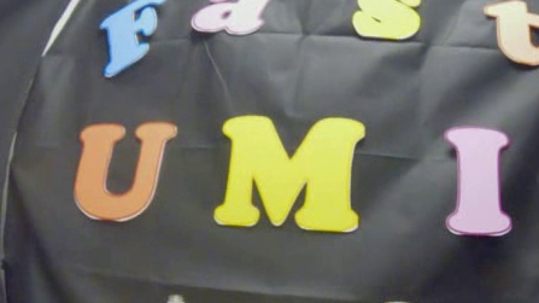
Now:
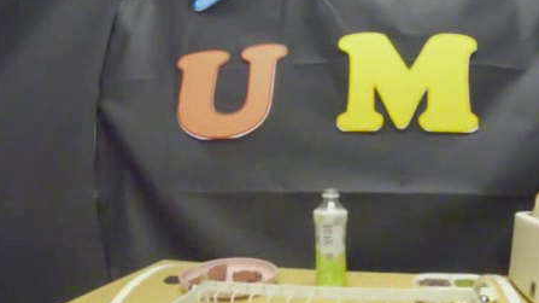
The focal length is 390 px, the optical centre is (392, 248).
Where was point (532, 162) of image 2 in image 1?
[413, 265]
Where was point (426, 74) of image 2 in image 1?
[306, 165]
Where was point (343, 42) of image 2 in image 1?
[227, 126]
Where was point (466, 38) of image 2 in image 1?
[354, 122]
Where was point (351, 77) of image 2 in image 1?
[231, 166]
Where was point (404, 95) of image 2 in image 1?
[282, 189]
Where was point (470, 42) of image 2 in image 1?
[358, 128]
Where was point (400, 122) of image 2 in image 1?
[276, 218]
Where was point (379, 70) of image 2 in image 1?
[259, 159]
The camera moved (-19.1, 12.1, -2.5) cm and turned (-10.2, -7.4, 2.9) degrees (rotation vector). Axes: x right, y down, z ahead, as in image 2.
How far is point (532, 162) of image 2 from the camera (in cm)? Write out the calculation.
In image 1: (413, 265)
Lens distortion: too large to triangulate
Estimated depth ≈ 91.3 cm
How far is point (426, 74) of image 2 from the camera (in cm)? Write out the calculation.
In image 1: (306, 165)
Lens distortion: too large to triangulate
Estimated depth ≈ 88.1 cm
